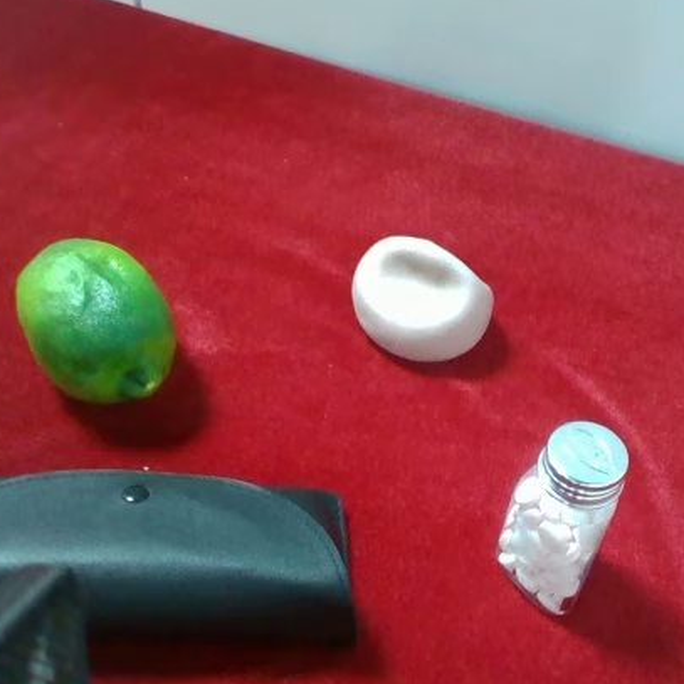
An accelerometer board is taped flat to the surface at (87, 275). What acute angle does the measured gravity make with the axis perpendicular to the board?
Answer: 3 degrees
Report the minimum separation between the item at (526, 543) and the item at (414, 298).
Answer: 11.5 cm
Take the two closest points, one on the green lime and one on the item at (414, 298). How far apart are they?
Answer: 9.1 cm
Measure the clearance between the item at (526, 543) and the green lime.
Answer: 16.6 cm
